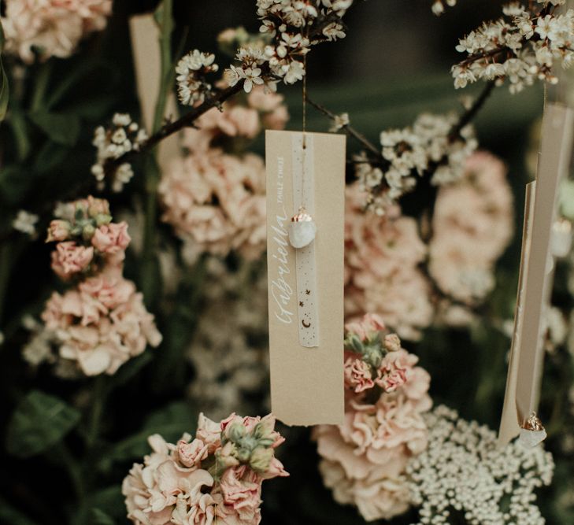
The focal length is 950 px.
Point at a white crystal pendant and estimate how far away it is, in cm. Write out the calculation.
Position in the image: (301, 229)
Endpoints: (299, 247), (304, 208)
Apparent size = √((304 − 299)² + (247 − 208)²) = 39 px
Actual size ≈ 2.0 cm
Depth = focal length × actual size ÷ apparent size = 950 × 2.0 ÷ 39 = 48.7 cm
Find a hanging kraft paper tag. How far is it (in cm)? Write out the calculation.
Position in the image: (305, 277)
Endpoints: (305, 133), (308, 423)
Apparent size = √((308 − 305)² + (423 − 133)²) = 290 px
Actual size ≈ 15.5 cm
Depth = focal length × actual size ÷ apparent size = 950 × 15.5 ÷ 290 = 50.8 cm
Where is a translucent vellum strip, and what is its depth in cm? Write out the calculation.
Position in the image: (309, 250)
Endpoints: (302, 134), (309, 346)
Apparent size = √((309 − 302)² + (346 − 134)²) = 212 px
Actual size ≈ 11.3 cm
Depth = focal length × actual size ÷ apparent size = 950 × 11.3 ÷ 212 = 50.6 cm
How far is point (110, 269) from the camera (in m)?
0.534
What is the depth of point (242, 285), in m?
0.731
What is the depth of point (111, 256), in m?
0.528
